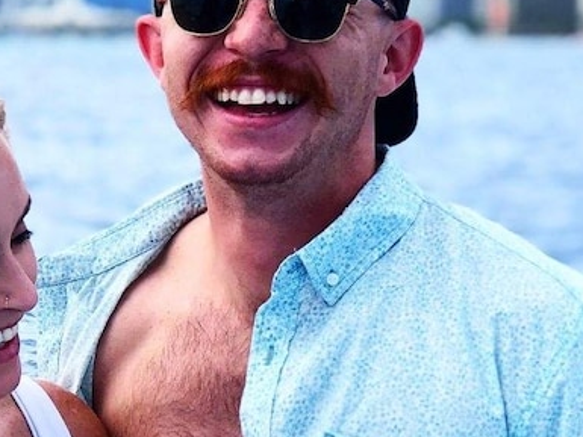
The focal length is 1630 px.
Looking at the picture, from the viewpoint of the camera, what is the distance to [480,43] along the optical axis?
75492 mm

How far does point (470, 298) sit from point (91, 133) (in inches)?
223

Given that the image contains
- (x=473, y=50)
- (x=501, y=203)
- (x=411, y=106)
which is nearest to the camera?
(x=411, y=106)

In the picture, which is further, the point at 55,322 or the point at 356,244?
the point at 55,322

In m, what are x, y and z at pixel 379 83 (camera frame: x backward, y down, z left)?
(-2.89, -0.24, -0.16)

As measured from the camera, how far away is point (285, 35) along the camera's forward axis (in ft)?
8.89

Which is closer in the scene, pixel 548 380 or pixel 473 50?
pixel 548 380

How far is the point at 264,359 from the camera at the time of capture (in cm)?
279

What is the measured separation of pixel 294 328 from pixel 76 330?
0.64 meters

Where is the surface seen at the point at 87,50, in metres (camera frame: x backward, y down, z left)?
(-15.67, -1.61, 1.96)

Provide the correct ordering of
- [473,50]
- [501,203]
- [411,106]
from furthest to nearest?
[473,50] > [501,203] > [411,106]

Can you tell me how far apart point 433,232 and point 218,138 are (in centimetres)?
40

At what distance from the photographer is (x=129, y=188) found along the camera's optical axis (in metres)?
6.69

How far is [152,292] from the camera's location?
317 centimetres

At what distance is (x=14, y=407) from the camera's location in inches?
113

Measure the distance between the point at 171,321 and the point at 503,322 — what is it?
74cm

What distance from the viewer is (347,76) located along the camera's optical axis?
9.08 ft

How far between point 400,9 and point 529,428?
2.65 ft

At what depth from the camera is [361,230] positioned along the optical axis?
109 inches

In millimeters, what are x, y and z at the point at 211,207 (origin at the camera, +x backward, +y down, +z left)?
(-2972, -19, 146)

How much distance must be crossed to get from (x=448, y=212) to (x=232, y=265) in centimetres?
41

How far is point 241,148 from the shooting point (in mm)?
2726

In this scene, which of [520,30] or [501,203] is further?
[520,30]
